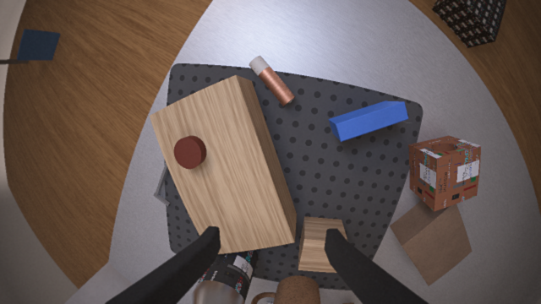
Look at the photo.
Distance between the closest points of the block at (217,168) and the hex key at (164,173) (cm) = 3.6
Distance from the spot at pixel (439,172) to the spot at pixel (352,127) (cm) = 11.2
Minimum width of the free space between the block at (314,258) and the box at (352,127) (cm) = 11.9
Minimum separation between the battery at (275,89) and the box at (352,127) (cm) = 4.8
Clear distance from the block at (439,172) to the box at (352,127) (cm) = 5.0
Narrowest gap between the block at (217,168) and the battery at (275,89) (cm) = 1.1
